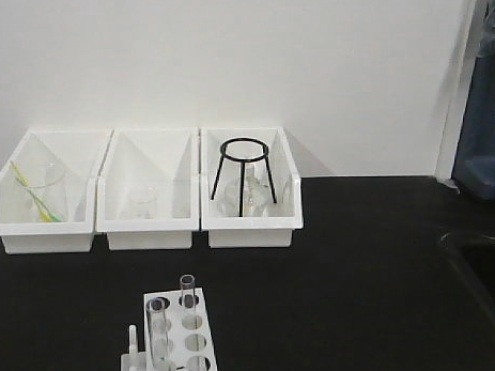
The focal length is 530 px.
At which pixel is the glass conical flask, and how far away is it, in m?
(256, 202), 0.916 m
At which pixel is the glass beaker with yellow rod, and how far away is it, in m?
(45, 186), 0.981 m
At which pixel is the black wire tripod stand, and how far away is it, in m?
(264, 156), 0.987 m
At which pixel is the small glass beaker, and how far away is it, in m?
(143, 199), 0.946 m
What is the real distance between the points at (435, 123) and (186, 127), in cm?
47.5
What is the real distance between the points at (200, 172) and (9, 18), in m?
0.419
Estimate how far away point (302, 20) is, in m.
0.903
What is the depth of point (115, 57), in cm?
91.9
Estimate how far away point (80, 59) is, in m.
0.917
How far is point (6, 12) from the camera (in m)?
0.890
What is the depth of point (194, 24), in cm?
90.1
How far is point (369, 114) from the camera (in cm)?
98.1
